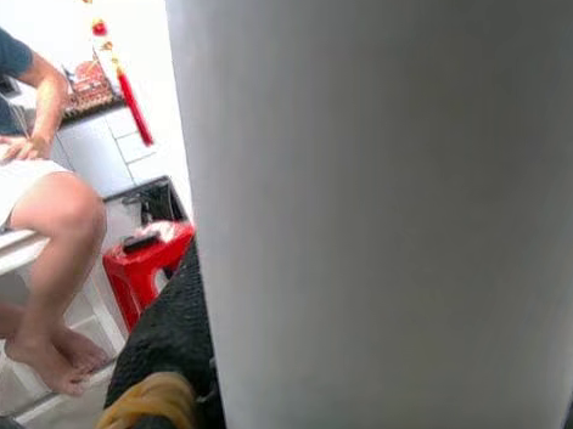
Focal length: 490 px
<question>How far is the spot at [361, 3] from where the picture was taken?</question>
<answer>~3.7 centimeters.</answer>
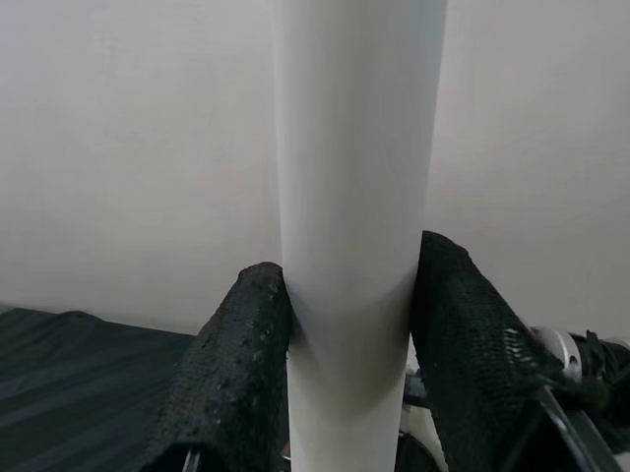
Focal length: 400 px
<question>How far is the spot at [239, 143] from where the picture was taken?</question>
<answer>~43.8 centimeters.</answer>
